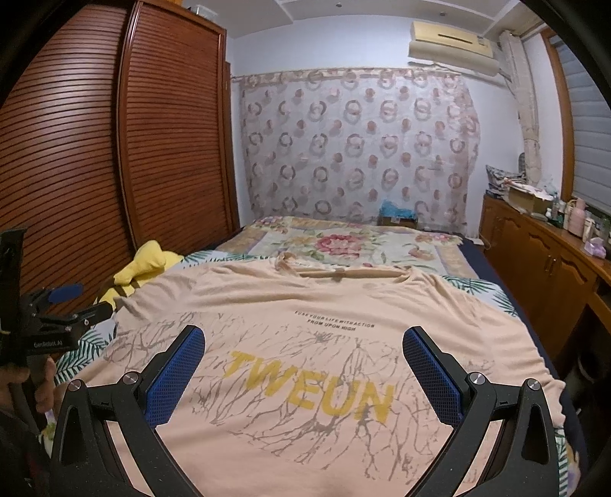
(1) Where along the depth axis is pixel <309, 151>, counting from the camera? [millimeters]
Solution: 1966 mm
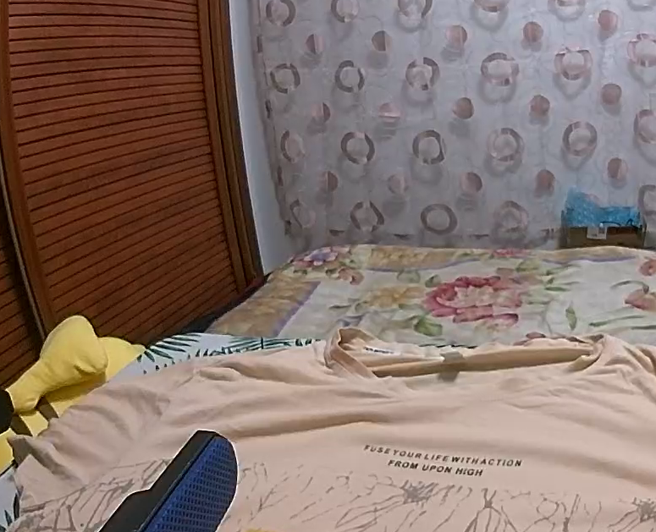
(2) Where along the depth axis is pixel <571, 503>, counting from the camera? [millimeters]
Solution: 252 mm
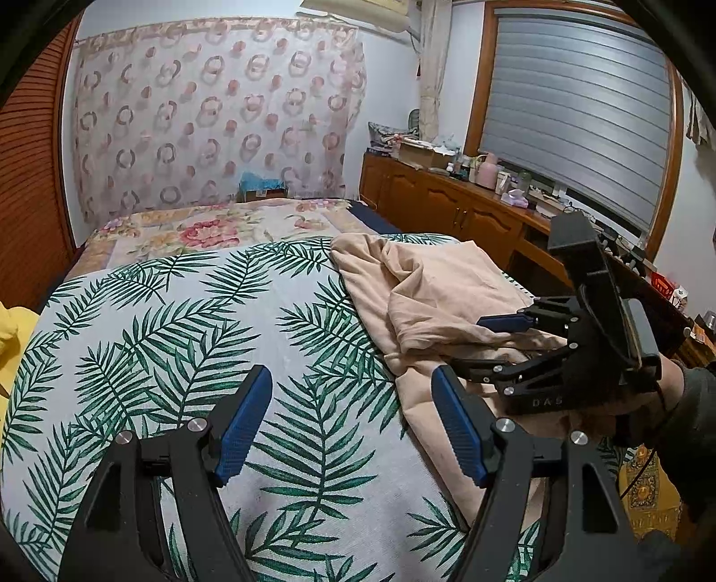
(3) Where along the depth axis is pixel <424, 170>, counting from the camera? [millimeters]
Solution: 1609 mm
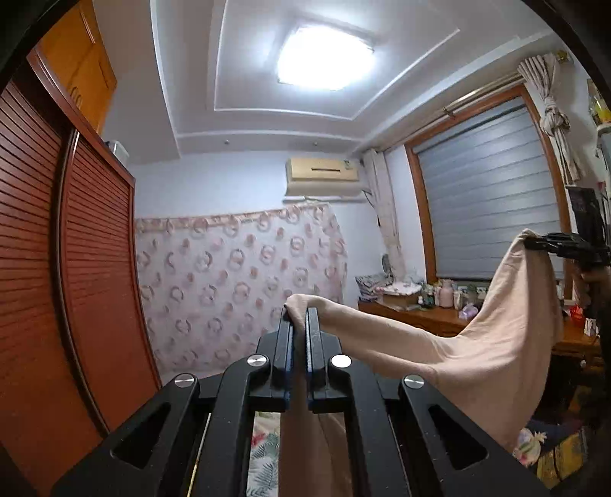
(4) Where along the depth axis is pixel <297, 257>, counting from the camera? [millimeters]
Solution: 2376 mm
